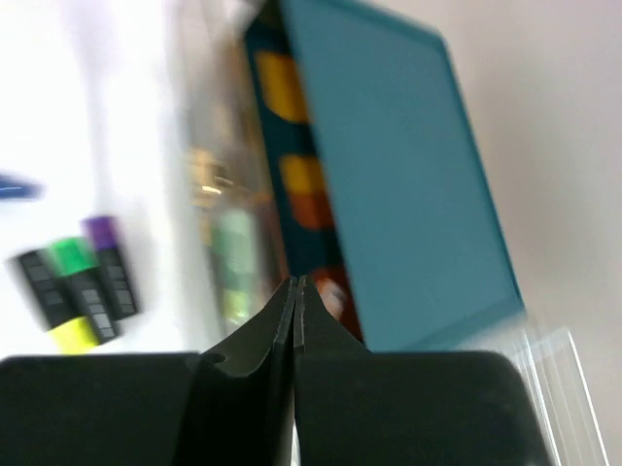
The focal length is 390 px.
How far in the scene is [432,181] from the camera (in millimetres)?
354

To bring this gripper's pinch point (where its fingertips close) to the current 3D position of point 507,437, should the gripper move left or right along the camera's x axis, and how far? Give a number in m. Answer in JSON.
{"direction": "right", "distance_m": 0.020}

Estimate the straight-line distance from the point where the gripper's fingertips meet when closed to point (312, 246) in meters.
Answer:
0.199

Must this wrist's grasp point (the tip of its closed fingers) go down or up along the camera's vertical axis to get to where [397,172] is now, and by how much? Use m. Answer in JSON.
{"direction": "up", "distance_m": 0.073}

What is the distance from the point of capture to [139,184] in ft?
1.389

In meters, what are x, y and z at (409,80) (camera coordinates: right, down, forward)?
(0.095, -0.153, 0.375)

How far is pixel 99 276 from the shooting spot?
36.8 centimetres

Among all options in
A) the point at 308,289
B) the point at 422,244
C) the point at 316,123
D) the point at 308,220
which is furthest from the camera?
the point at 308,220

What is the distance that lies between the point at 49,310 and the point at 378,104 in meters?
0.342

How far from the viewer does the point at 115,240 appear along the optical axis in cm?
38.2

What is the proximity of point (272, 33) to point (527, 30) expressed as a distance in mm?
306

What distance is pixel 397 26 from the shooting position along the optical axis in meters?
0.385

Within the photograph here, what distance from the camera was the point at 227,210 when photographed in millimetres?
271

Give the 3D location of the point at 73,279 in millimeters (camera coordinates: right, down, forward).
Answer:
(-222, 40, 353)

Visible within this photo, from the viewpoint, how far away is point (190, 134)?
0.462m

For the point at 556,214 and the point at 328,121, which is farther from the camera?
the point at 556,214

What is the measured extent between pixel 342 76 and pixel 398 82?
76 mm

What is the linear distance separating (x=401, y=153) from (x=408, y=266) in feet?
0.332

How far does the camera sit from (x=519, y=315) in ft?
1.257

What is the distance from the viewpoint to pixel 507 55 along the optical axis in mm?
468

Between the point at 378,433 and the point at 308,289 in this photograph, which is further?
the point at 308,289

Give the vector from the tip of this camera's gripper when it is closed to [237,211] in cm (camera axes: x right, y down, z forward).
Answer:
(-5.0, -3.7, 13.2)

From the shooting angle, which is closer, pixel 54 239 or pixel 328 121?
pixel 328 121

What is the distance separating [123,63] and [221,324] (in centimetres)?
32.6

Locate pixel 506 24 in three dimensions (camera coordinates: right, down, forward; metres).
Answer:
(0.238, -0.259, 0.465)

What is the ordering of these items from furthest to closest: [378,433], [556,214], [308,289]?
[556,214], [308,289], [378,433]

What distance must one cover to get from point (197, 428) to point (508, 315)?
397 mm
